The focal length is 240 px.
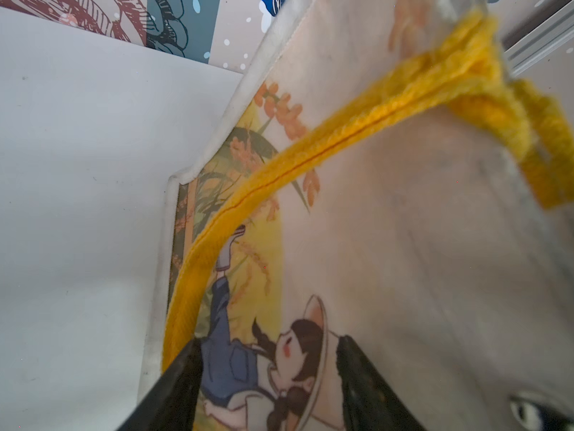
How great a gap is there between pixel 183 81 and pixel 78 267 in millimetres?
240

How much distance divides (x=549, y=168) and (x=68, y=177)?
0.296 meters

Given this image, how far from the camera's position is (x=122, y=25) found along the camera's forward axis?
29.2cm

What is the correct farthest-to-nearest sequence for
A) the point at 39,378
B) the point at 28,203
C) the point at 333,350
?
the point at 28,203
the point at 39,378
the point at 333,350

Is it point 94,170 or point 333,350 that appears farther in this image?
point 94,170

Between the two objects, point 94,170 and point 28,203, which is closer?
point 28,203

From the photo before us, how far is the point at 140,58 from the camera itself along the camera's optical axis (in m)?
0.284

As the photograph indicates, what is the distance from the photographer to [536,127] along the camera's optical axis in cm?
6.9

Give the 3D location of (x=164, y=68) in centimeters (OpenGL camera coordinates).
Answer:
(-15.9, 17.9, -29.7)

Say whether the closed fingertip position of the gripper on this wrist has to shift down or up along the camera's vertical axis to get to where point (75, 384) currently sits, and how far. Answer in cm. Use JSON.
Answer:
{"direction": "down", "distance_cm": 6.3}

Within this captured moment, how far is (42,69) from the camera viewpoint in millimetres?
221

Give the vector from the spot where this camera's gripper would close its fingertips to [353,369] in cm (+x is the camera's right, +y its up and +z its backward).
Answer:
(2.9, 0.4, 1.7)

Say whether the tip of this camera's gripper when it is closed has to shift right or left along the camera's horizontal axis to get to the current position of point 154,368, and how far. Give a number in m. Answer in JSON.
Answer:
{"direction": "left", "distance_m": 0.099}

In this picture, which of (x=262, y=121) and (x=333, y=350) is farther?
(x=262, y=121)

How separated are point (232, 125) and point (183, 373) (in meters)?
0.154

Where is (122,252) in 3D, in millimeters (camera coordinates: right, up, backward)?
(-146, -30, -202)

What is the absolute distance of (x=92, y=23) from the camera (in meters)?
0.280

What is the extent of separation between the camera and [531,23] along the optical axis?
0.493 meters

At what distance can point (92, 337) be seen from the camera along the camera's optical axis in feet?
0.568

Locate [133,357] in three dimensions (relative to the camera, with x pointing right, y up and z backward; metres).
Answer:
(-0.121, -0.105, -0.182)

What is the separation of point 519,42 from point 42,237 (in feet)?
2.595

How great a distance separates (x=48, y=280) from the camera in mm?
170

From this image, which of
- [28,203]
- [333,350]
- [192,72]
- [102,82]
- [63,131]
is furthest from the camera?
[192,72]

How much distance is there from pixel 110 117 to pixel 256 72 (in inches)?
7.37

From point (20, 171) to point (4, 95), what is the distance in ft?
0.249

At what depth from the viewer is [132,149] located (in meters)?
0.239

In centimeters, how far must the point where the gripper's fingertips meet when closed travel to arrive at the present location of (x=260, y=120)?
12.2
